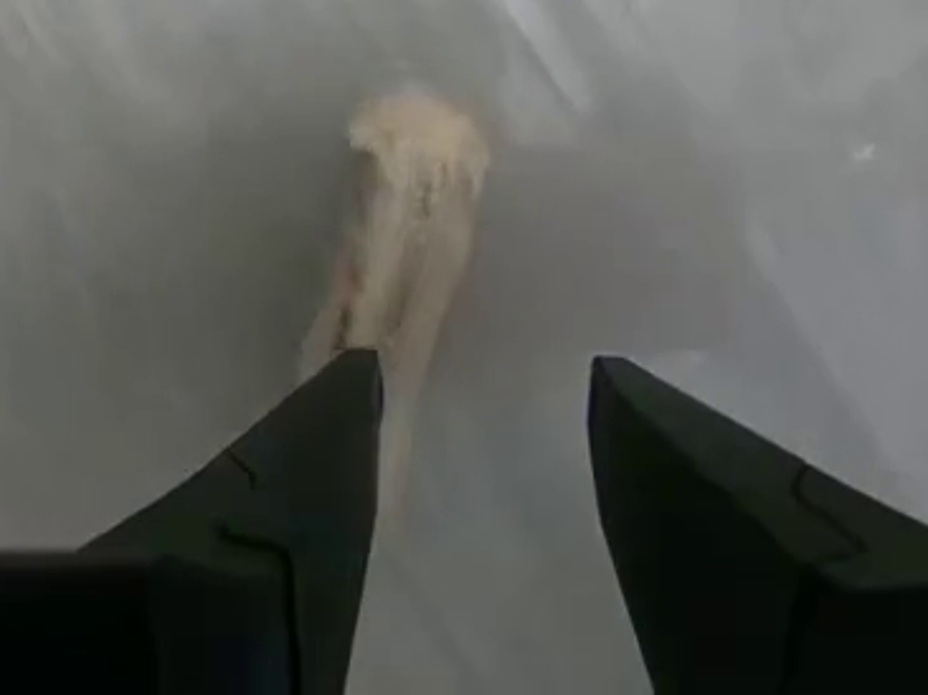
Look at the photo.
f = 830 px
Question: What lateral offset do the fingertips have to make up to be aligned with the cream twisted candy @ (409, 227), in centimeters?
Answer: From here, 1.1 centimeters to the left.

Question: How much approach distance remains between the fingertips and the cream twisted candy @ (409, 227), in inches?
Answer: 0.8 inches more.

